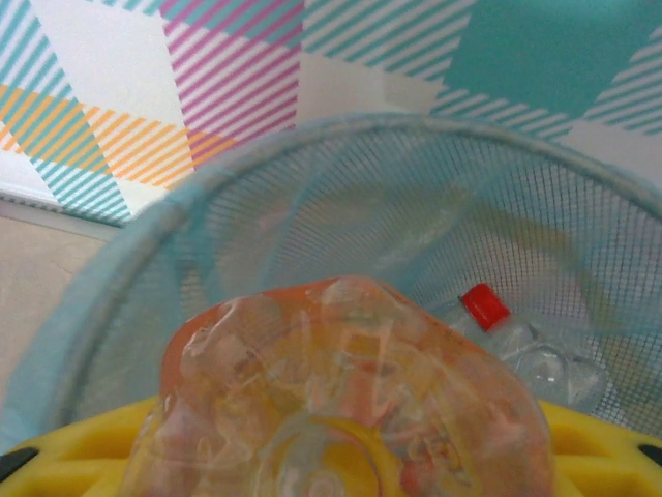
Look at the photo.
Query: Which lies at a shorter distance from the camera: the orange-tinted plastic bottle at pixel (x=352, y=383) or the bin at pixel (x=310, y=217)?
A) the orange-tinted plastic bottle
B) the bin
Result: A
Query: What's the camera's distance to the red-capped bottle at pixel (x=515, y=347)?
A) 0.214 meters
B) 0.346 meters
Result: A
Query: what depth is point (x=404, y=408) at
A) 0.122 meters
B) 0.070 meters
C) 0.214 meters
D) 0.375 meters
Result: B
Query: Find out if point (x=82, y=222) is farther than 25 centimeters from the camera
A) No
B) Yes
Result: B
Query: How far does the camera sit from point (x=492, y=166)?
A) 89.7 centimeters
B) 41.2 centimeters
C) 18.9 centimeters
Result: C
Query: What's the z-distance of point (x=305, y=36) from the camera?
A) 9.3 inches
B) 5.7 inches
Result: A
